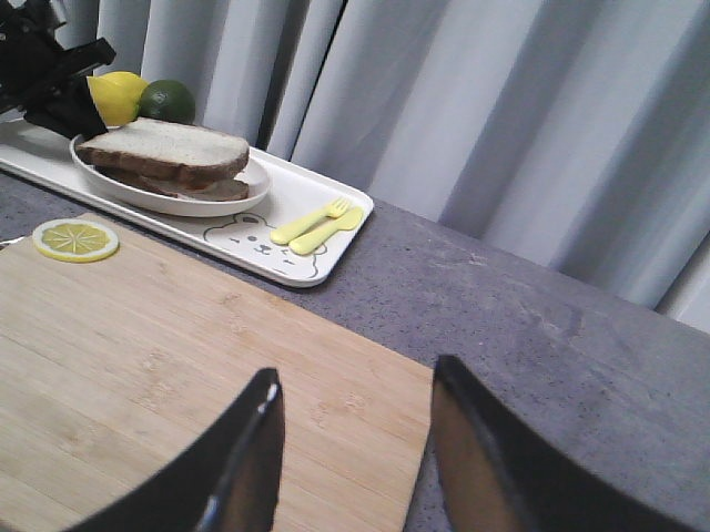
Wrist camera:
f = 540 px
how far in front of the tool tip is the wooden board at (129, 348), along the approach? 20.2 cm.
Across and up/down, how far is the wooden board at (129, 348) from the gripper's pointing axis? 14.4 cm to the left / 10.6 cm down.
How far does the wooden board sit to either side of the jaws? 14.4 cm to the left.
